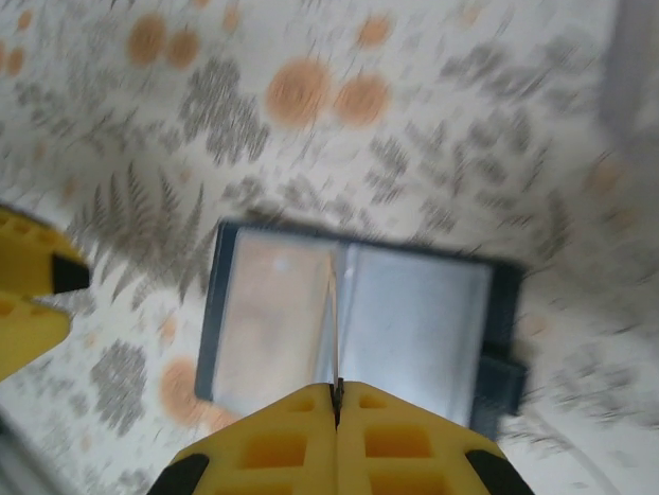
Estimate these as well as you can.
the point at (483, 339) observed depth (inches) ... 6.9
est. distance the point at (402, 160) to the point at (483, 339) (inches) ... 3.7
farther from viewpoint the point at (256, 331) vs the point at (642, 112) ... point at (256, 331)
